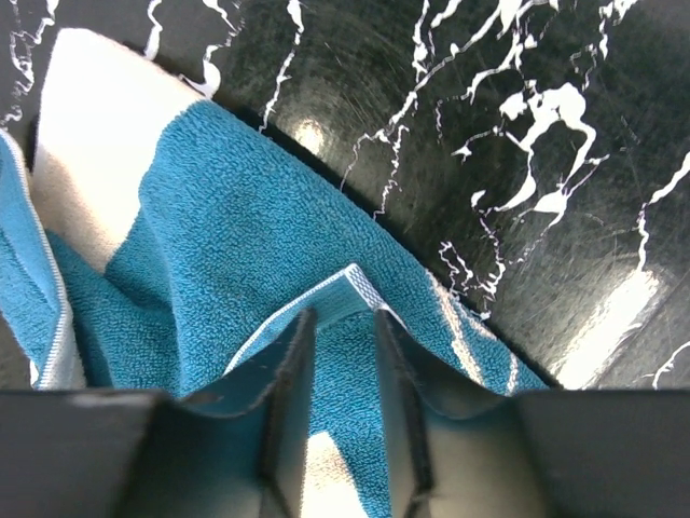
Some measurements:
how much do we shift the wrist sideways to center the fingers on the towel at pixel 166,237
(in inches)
2.4in to the left
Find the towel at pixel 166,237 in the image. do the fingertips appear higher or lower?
lower
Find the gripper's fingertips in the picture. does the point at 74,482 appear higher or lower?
lower
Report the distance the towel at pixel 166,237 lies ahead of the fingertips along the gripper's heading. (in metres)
around 0.019m
